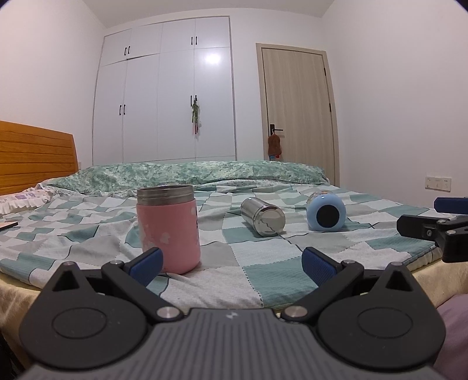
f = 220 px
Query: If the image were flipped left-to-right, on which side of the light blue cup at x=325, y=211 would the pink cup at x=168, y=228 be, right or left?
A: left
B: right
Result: B
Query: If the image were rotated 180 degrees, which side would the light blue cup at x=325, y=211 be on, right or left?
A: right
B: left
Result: B
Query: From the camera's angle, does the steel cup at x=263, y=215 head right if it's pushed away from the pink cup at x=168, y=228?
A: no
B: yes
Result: B
